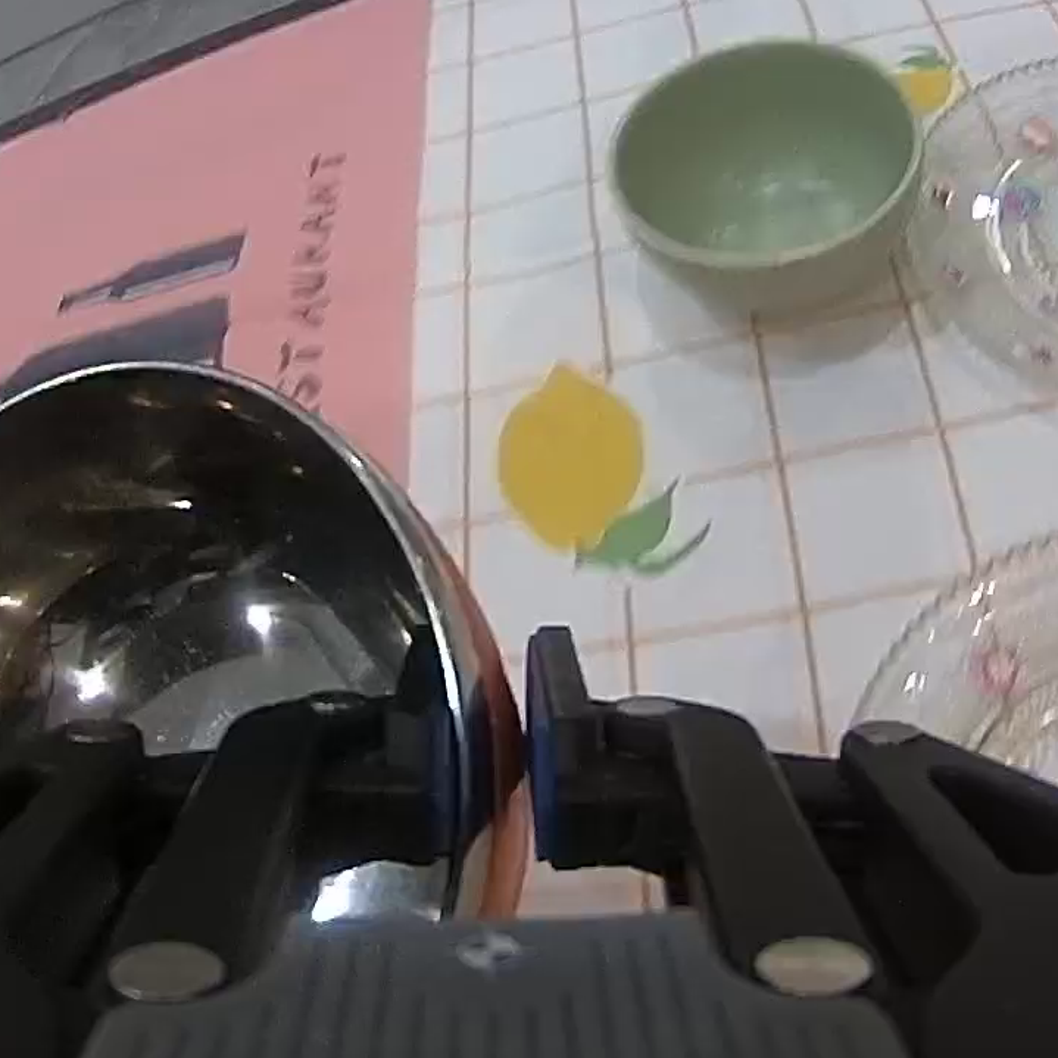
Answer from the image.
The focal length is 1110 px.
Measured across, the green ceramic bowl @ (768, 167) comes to 9.7 cm.
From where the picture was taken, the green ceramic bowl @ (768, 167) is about 36.5 cm away.
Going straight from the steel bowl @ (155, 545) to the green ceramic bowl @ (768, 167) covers 26.3 cm.
